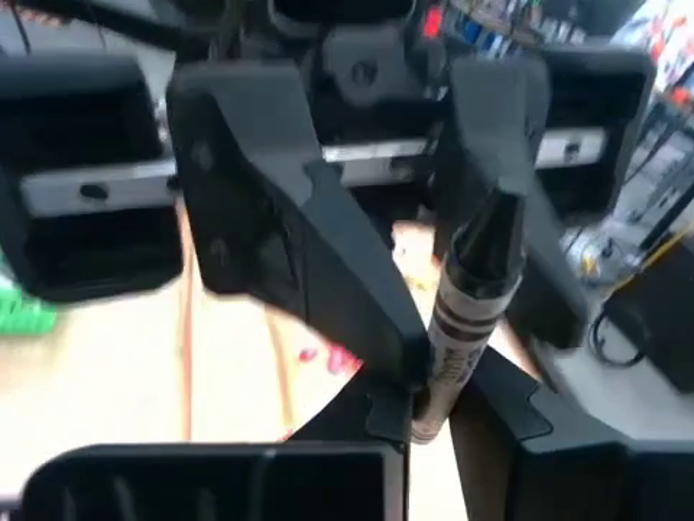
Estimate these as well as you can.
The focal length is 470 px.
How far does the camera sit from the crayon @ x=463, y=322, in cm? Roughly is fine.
7 cm or so.
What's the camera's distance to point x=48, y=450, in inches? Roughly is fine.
Roughly 13 in from the viewpoint.
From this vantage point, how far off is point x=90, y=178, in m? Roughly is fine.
Roughly 0.12 m from the viewpoint.
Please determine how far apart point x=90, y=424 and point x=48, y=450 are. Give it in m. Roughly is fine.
~0.03 m
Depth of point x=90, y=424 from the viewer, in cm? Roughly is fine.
The camera is 34 cm from point x=90, y=424.
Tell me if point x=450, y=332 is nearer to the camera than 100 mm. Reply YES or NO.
YES
